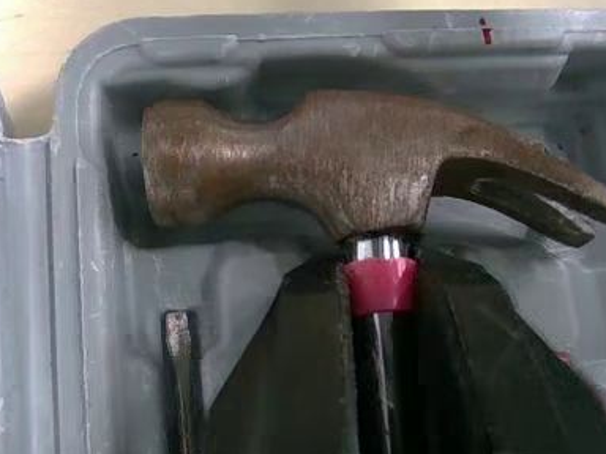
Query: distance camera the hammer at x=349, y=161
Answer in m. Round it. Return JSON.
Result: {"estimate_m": 0.09}
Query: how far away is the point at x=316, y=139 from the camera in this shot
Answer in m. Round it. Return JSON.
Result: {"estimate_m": 0.10}
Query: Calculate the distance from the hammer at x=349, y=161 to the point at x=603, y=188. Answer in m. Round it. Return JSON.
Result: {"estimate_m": 0.04}
